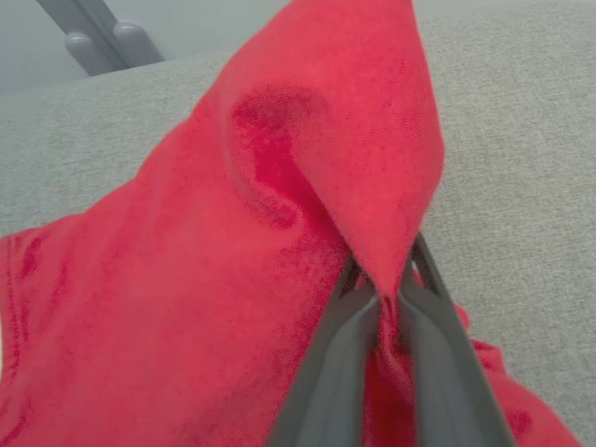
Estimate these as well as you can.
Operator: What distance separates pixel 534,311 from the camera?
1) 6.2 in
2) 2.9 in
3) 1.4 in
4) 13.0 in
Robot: 1)
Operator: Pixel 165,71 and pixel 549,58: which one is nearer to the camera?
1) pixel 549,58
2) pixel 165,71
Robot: 1)
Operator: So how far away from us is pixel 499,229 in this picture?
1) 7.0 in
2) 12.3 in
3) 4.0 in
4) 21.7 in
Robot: 1)
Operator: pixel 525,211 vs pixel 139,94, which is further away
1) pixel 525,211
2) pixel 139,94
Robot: 2)
